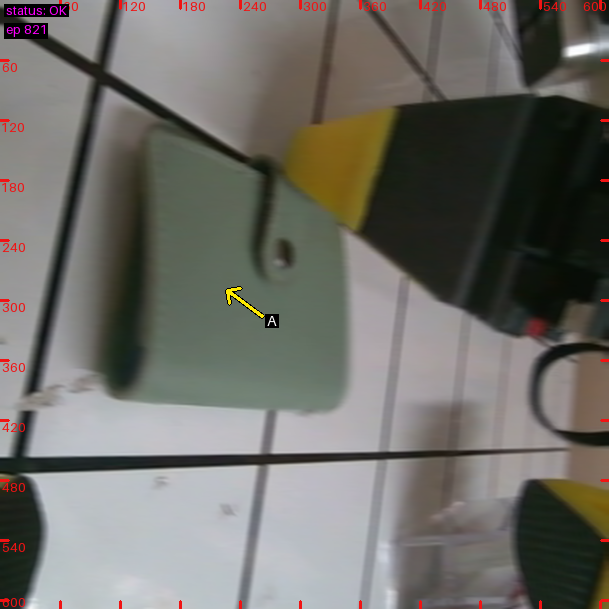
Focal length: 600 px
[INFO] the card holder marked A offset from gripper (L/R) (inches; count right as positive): -0.6
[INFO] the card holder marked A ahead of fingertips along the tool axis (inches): 3.6
